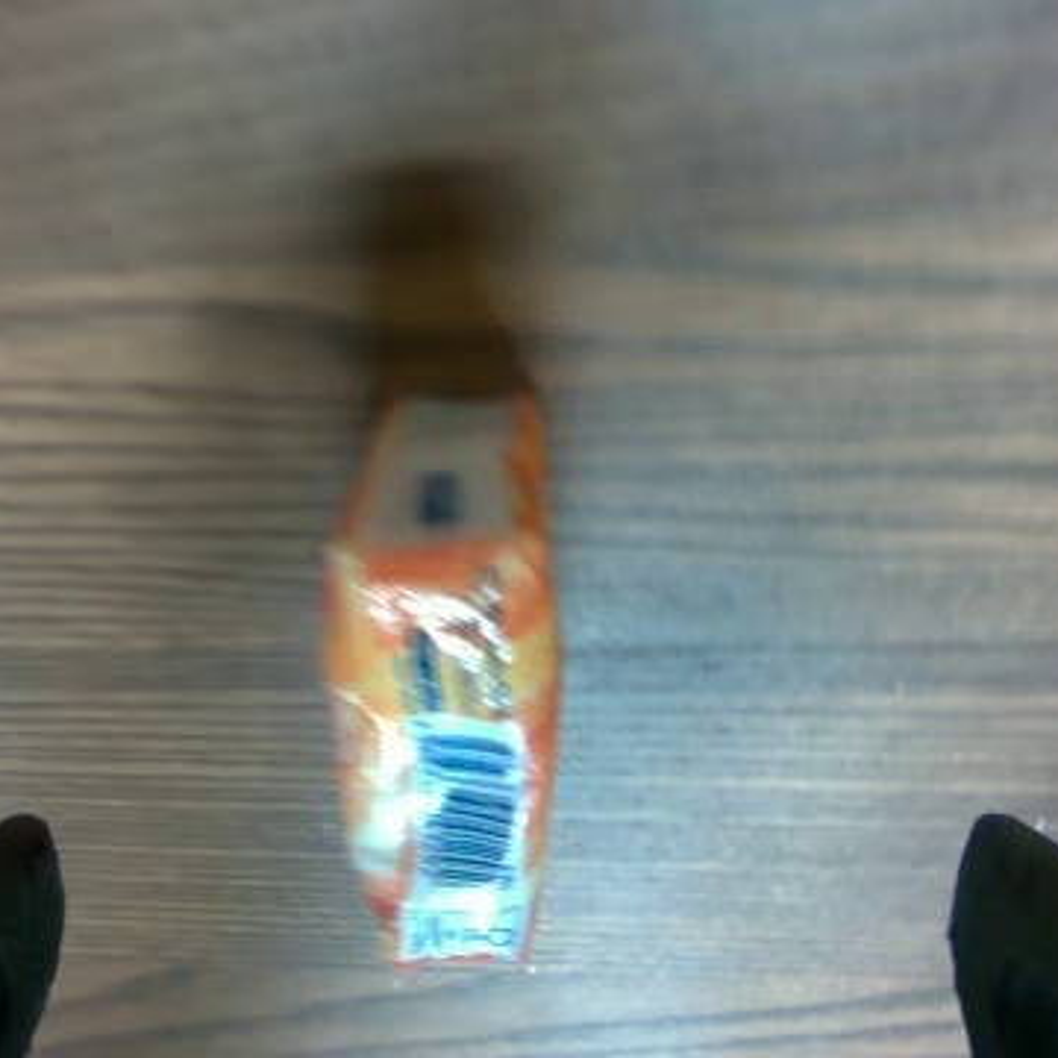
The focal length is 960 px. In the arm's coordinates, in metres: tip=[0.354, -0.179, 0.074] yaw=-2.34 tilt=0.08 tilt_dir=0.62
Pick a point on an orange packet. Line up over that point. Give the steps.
Orange packet: at (439, 577)
Where the gripper would land: (501, 714)
Offset right in the picture ≈ -0.007 m
Offset up in the picture ≈ 0.018 m
Picture right, in the arm's axes = (cos(yaw), sin(yaw)) = (cos(-2.34), sin(-2.34)) = (-0.696, -0.718)
Picture up, in the arm's axes = (-sin(yaw), cos(yaw)) = (0.718, -0.696)
Move = offset right × picture right + offset up × picture up = -0.007 × (-0.696, -0.718) + 0.018 × (0.718, -0.696) = (0.018, -0.008) m
Goal = tip + move = (0.354, -0.179) + (0.018, -0.008) = (0.372, -0.187) m
Length of the move = √(0.018² + (-0.008)²) = 0.01970 m
Lined up before moving (within 0.02 m)? 0.01970 < 0.02, so yes
